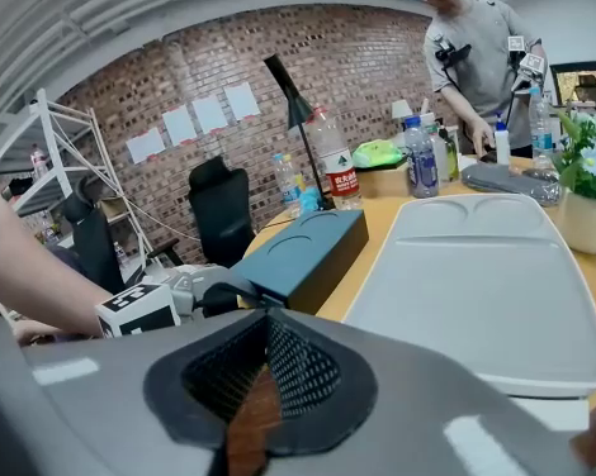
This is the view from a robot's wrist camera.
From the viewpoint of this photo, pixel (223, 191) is 119 cm away.
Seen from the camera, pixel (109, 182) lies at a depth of 102 cm.
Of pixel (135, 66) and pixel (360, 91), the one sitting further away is pixel (360, 91).
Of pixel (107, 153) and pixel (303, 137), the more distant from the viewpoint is pixel (107, 153).
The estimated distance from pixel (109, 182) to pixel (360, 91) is 244 cm.
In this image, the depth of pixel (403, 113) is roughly 169 cm.
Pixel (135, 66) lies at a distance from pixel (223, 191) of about 146 cm.
